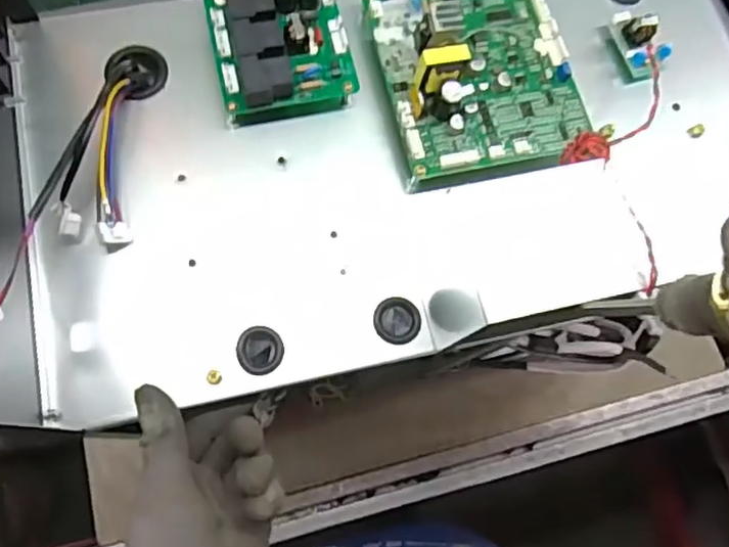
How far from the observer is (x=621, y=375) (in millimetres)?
761

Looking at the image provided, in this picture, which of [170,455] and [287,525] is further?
[287,525]

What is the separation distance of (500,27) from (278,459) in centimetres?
46.9

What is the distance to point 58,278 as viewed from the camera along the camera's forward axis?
1.384 feet

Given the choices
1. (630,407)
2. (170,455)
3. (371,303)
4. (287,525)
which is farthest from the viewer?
(630,407)

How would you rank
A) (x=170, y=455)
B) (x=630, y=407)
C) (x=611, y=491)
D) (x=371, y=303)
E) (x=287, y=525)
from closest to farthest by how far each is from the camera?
1. (x=170, y=455)
2. (x=371, y=303)
3. (x=287, y=525)
4. (x=630, y=407)
5. (x=611, y=491)

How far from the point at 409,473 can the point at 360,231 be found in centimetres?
37.7

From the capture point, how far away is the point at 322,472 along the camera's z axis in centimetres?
71.1

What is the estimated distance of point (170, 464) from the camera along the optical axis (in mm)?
366

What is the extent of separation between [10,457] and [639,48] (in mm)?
1053

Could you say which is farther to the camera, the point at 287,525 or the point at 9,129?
the point at 287,525

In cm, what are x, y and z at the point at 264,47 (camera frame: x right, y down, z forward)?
(-6.5, -14.7, 41.9)

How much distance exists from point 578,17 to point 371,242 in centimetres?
25.7

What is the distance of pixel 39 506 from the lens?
43.51 inches

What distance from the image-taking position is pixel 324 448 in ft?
2.34

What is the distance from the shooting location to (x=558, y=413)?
2.458ft

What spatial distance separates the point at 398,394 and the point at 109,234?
0.40 meters

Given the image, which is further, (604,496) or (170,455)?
(604,496)

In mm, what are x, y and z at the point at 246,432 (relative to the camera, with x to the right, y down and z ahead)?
(-70, 93, 398)

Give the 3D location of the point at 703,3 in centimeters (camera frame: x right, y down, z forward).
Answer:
(25.6, -20.5, 51.1)

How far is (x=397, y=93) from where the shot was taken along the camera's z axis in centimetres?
44.4

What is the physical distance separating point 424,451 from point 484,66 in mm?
430

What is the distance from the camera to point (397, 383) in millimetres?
723
